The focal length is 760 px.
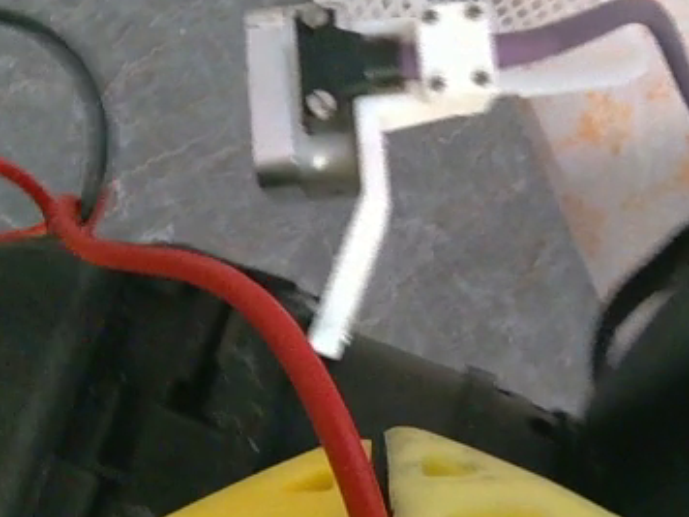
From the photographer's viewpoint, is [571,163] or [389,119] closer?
[389,119]

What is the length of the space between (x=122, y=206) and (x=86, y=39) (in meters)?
0.091

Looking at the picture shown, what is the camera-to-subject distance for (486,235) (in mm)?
532

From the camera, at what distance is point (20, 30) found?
0.361 metres

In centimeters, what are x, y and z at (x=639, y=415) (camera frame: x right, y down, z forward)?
(4.5, 2.4, 11.7)

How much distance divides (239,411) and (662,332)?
6.8cm

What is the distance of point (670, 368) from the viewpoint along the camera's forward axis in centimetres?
11.0

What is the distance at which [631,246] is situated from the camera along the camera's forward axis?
63.6 cm

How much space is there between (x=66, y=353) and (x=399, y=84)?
3.15 inches

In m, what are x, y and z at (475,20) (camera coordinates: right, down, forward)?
(0.026, -0.047, 0.147)

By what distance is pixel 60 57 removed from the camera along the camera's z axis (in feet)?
1.214

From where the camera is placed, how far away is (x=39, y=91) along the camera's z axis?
1.175 ft

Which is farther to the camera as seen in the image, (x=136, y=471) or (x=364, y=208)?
(x=364, y=208)

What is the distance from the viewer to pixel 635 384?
119 mm

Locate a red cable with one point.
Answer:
[227,295]

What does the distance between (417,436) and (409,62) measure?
8.5 centimetres

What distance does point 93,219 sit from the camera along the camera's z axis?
13.39 inches

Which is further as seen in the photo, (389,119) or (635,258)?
(635,258)
